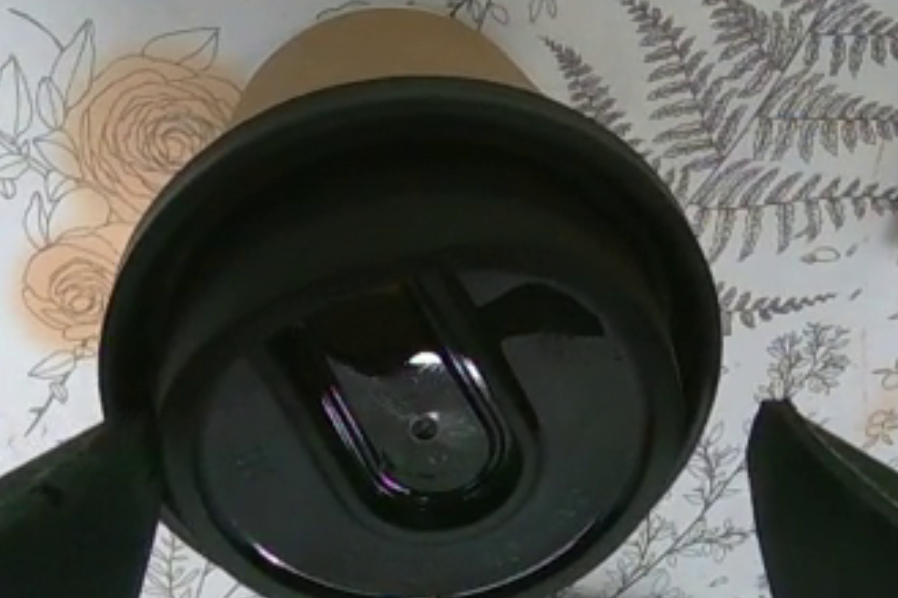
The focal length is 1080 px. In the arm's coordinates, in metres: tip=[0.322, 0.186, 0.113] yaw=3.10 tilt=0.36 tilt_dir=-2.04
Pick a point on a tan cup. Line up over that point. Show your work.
Tan cup: at (388, 39)
Where the gripper would land: (455, 420)
Gap right in the picture ~ -0.001 m
Gap up in the picture ~ 0.028 m
Picture right, in the arm's axes = (cos(yaw), sin(yaw)) = (cos(3.10), sin(3.10)) = (-0.999, 0.042)
Picture up, in the arm's axes = (-sin(yaw), cos(yaw)) = (-0.042, -0.999)
Move = gap right * picture right + gap up * picture up = -0.001 * (-0.999, 0.042) + 0.028 * (-0.042, -0.999) = (0.000, -0.028) m
Target = tip + move = (0.322, 0.186) + (0.000, -0.028) = (0.322, 0.158) m
Length of the move = sqrt(0.000**2 + (-0.028)**2) = 0.028 m
Lined up before moving (within 0.02 m)? 0.028 >= 0.02, so no
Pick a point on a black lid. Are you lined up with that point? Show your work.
Black lid: at (413, 323)
Where the gripper would land: (455, 420)
Gap right in the picture ~ -0.006 m
Gap up in the picture ~ 0.021 m
Picture right, in the arm's axes = (cos(yaw), sin(yaw)) = (cos(3.10), sin(3.10)) = (-0.999, 0.042)
Picture up, in the arm's axes = (-sin(yaw), cos(yaw)) = (-0.042, -0.999)
Move = gap right * picture right + gap up * picture up = -0.006 * (-0.999, 0.042) + 0.021 * (-0.042, -0.999) = (0.005, -0.021) m
Target = tip + move = (0.322, 0.186) + (0.005, -0.021) = (0.327, 0.165) m
Length of the move = sqrt(0.005**2 + (-0.021)**2) = 0.022 m
Lined up (within 0.02 m)? 0.022 >= 0.02, so no
